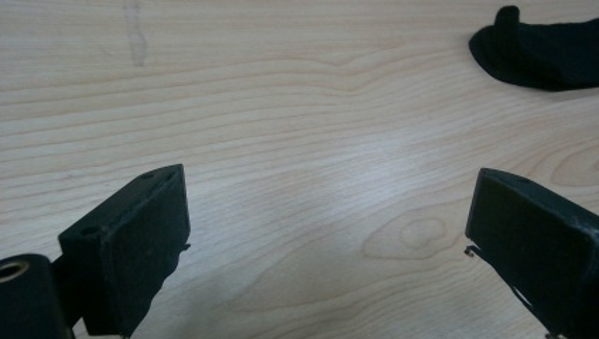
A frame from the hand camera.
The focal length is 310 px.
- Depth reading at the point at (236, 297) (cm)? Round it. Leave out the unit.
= 11
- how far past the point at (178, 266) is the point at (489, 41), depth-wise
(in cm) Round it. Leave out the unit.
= 12
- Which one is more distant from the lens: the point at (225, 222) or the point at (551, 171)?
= point at (551, 171)
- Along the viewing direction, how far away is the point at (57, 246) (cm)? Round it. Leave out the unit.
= 11
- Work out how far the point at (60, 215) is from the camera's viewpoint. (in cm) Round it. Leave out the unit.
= 12
